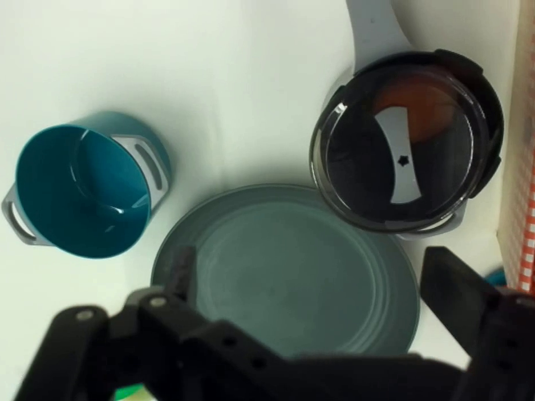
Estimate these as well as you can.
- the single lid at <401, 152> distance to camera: 10.5 inches
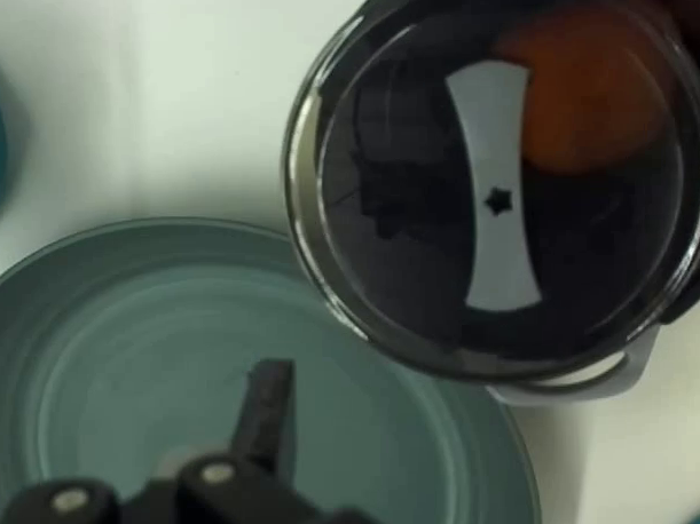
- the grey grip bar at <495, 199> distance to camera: 8.5 inches
